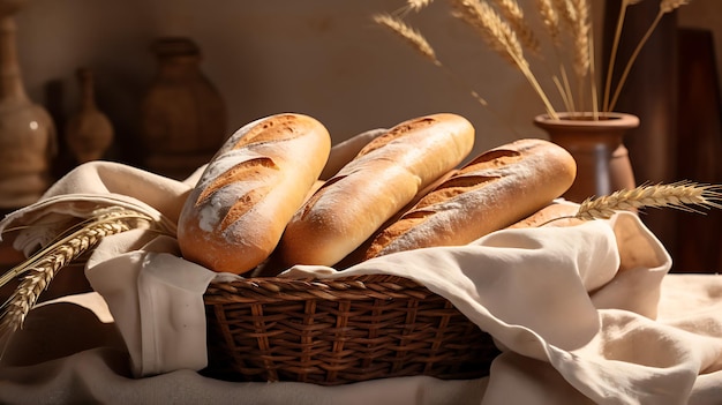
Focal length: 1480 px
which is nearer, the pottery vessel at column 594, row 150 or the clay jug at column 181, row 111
pottery vessel
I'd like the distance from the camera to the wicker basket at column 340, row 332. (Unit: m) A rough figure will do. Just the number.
1.4
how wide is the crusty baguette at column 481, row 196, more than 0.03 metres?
yes
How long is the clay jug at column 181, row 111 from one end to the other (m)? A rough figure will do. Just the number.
0.3
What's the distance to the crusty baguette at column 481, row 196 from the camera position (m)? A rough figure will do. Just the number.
1.5
